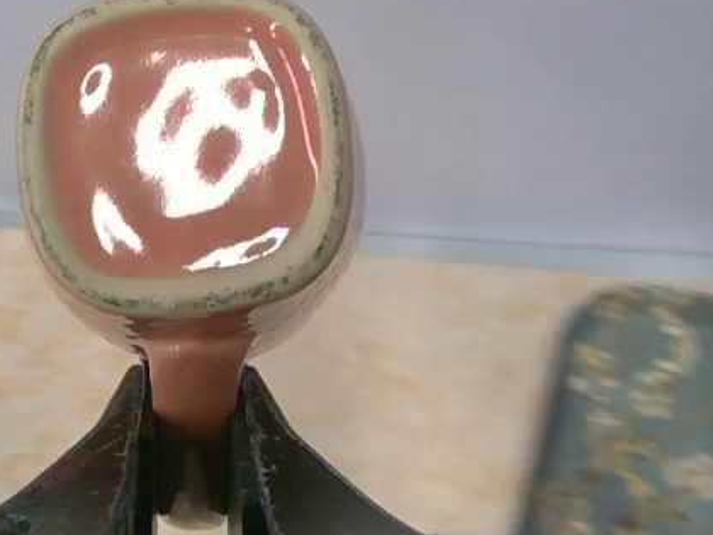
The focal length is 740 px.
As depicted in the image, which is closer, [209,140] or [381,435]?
[209,140]

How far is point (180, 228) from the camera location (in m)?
0.093

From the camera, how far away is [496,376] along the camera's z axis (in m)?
0.433

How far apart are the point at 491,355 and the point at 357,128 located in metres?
0.150

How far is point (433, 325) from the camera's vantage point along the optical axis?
0.453 metres

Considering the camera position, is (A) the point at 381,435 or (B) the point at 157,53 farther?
(A) the point at 381,435

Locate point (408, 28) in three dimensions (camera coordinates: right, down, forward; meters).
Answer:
(0.022, -0.110, 0.350)

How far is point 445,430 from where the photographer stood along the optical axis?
42.0 centimetres

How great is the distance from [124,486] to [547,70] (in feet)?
1.059

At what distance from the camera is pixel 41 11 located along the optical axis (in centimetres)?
36.4

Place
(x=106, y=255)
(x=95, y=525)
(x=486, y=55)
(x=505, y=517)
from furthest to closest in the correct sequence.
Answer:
(x=505, y=517) > (x=486, y=55) > (x=106, y=255) > (x=95, y=525)

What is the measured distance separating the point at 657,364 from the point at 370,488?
166mm

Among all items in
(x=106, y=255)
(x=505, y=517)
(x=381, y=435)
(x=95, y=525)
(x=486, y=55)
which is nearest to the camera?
(x=95, y=525)

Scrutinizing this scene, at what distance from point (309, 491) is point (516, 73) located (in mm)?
313

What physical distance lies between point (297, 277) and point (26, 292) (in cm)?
47.0

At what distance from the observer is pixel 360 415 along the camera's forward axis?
1.411 ft

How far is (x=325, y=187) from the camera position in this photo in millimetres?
95

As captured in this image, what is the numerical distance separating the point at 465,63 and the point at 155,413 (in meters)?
0.288

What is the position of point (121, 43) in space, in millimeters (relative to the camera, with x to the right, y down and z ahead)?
(-31, -30, 93)

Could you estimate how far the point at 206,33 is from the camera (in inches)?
3.73

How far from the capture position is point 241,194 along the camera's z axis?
3.70 inches

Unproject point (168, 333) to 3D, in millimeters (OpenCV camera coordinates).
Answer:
(-26, 9, 99)

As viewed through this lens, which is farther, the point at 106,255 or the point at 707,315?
the point at 707,315
